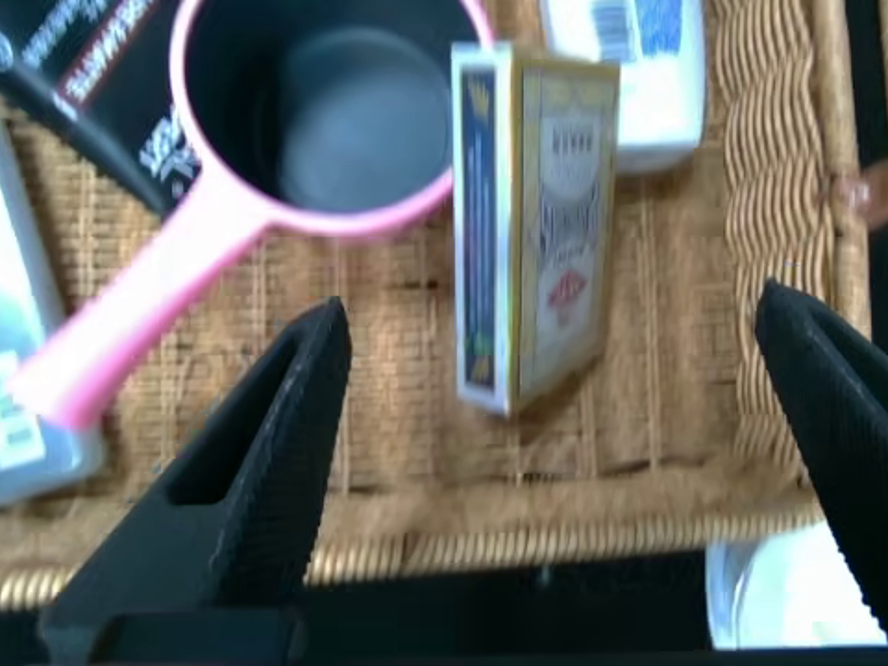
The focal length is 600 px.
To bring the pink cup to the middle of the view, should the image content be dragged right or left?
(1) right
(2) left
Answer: (1) right
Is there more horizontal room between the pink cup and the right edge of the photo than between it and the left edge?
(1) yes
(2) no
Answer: (1) yes
